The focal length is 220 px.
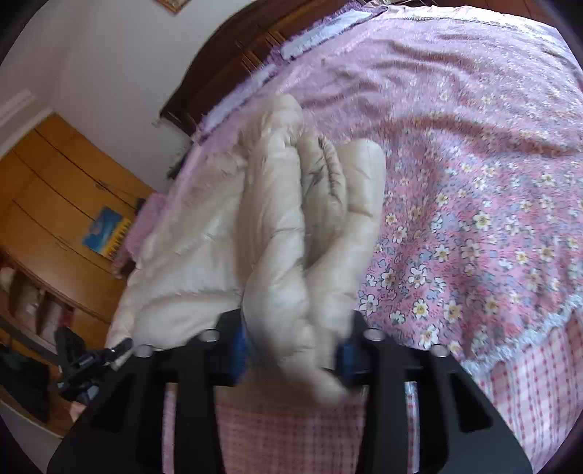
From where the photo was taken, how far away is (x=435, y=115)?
0.479ft

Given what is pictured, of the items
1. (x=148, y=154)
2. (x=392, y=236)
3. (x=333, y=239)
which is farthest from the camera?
(x=148, y=154)

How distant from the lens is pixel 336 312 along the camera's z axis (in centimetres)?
8.9

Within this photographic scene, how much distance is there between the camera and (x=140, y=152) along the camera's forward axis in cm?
187.8

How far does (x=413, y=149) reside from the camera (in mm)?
153

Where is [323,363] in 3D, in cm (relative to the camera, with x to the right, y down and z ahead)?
(1.4, 5.0, 8.0)

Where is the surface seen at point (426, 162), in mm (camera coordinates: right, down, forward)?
(102, -57, 138)

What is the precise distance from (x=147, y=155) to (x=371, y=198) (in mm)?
2526

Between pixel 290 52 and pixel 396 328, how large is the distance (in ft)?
4.91

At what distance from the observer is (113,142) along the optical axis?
1.72m

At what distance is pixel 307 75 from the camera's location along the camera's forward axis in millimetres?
565

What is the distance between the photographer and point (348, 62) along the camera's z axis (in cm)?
40.9

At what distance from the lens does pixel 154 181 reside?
2.17 metres

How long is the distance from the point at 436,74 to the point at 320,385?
0.32 meters

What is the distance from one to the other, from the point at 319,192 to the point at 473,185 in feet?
0.34

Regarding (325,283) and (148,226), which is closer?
(325,283)

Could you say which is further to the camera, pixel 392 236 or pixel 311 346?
pixel 392 236
